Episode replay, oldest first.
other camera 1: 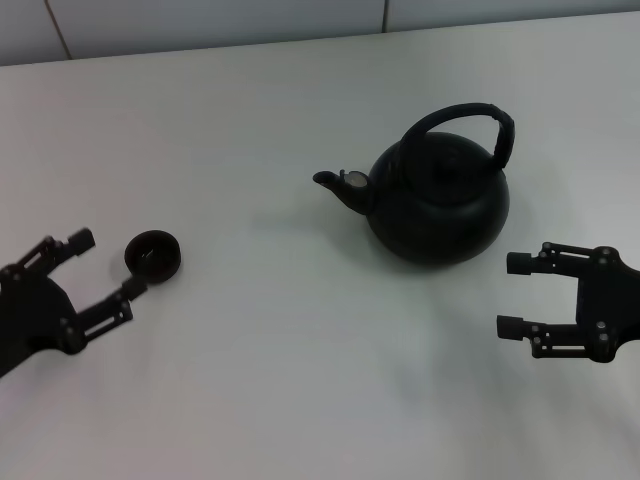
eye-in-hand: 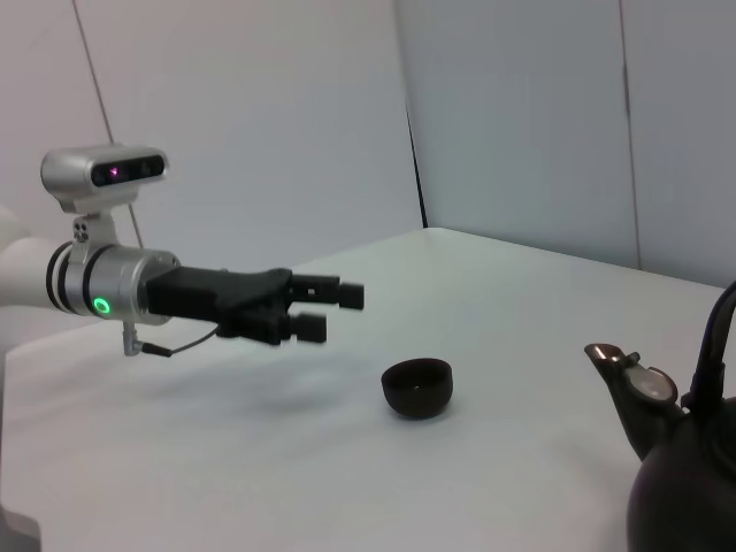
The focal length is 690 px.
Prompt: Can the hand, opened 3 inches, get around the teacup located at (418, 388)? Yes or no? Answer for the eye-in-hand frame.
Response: yes

